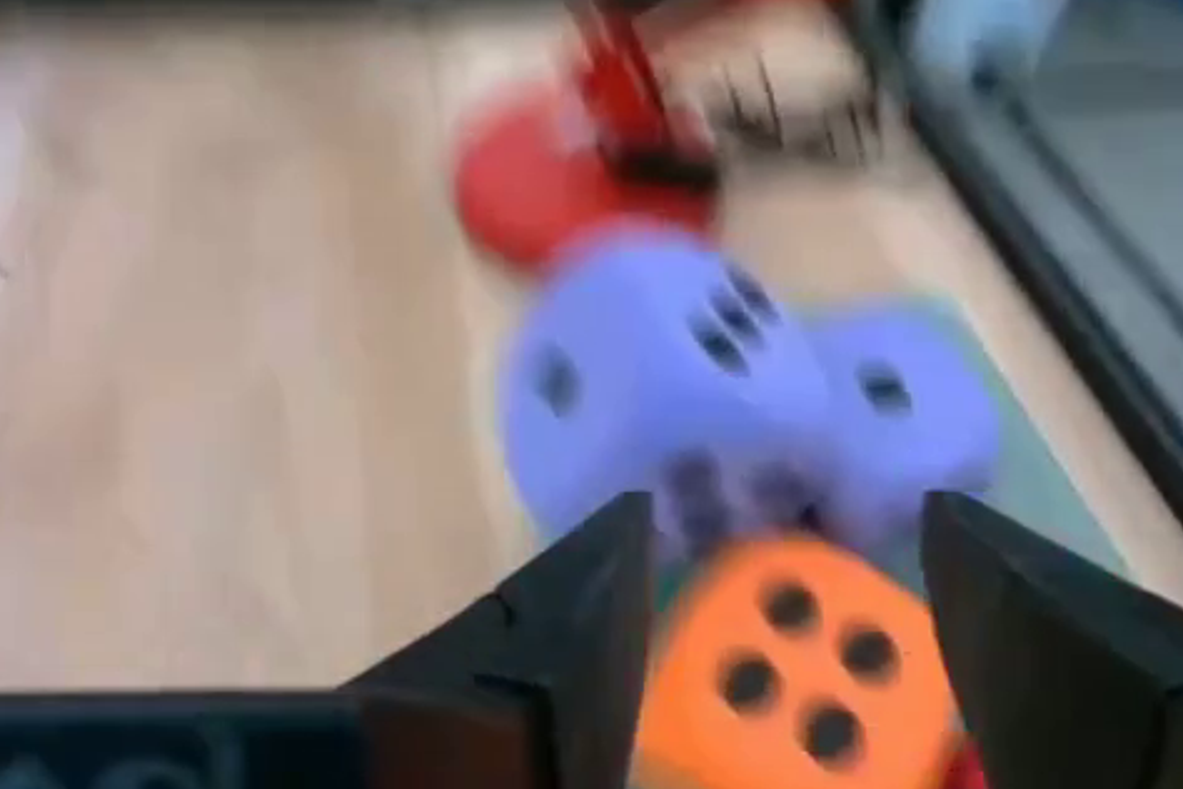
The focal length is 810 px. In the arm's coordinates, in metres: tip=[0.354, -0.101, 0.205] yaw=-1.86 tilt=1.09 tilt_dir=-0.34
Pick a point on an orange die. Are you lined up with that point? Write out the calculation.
Orange die: at (792, 657)
Spot straight below the gripper: (701, 777)
Gap right in the picture ≈ 0.023 m
Gap up in the picture ≈ 0.030 m
Picture right, in the arm's axes = (cos(yaw), sin(yaw)) = (cos(-1.86), sin(-1.86)) = (-0.285, -0.958)
Picture up, in the arm's axes = (-sin(yaw), cos(yaw)) = (0.958, -0.285)
Move = gap right × picture right + gap up × picture up = 0.023 × (-0.285, -0.958) + 0.030 × (0.958, -0.285) = (0.022, -0.031) m
Target = tip + move = (0.354, -0.101) + (0.022, -0.031) = (0.376, -0.132) m
Distance to move = √(0.022² + (-0.031)²) = 0.038 m
Lined up (within 0.02 m)? 0.038 ≥ 0.02, so no
